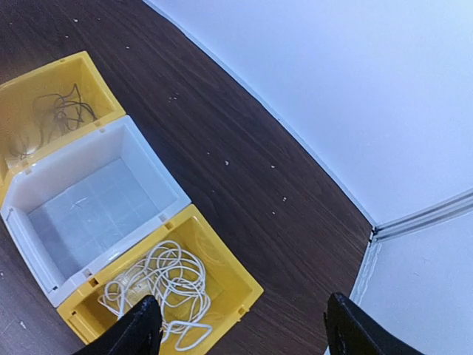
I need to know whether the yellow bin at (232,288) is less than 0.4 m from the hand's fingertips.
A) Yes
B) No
A
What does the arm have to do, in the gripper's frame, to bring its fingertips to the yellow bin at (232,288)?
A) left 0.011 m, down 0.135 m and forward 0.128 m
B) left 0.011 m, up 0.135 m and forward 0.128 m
A
